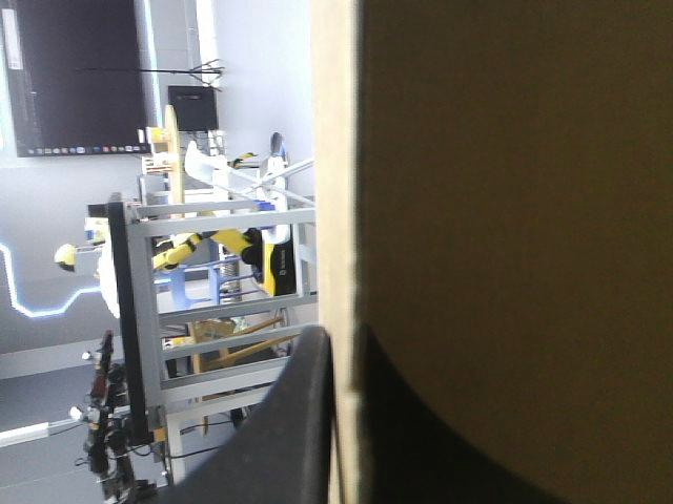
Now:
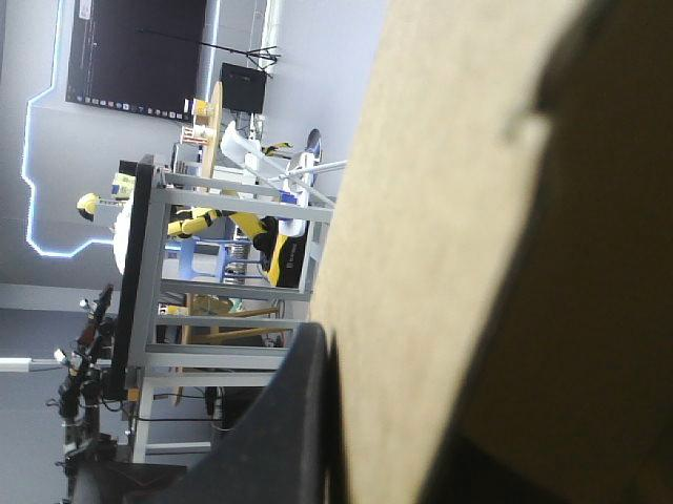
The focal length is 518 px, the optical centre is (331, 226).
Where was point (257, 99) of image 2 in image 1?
[210, 115]
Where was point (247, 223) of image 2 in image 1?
[231, 239]
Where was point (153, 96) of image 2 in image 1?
[105, 133]
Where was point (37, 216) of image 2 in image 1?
[18, 280]
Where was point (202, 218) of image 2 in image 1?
[185, 245]
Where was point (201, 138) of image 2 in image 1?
[164, 165]
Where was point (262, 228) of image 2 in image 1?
[247, 242]
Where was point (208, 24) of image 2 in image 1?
[144, 50]
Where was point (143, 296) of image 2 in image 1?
[145, 335]
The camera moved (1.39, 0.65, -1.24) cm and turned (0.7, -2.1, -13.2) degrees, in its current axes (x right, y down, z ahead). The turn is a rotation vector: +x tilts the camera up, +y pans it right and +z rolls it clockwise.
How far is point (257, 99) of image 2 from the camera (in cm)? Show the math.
In image 1: (210, 115)
Lens distortion: small
Without the rotation = (210, 115) rotated by (-0.7, 2.1, 13.2) degrees = (257, 100)
Parallax in y = 100 − 99 = 1 px, too small to triangulate
Depth ≈ 497.7 cm
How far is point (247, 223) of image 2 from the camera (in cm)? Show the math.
In image 1: (231, 239)
Lens distortion: small
Without the rotation = (231, 239) rotated by (-0.7, 2.1, 13.2) degrees = (249, 224)
Parallax in x = 249 − 247 = 2 px, too small to triangulate
Depth ≈ 367.7 cm
